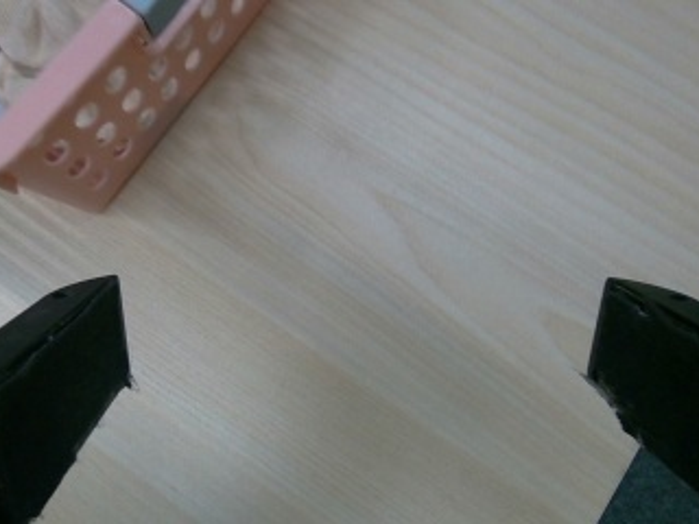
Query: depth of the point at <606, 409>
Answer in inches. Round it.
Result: 8 inches.
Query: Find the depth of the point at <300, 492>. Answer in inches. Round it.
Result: 7 inches.
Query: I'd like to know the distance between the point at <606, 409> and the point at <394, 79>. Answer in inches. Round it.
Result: 6 inches.
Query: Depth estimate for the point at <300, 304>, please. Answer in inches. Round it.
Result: 8 inches.
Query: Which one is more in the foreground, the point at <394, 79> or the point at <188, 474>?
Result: The point at <188, 474>.
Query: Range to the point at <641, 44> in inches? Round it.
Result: 9 inches.
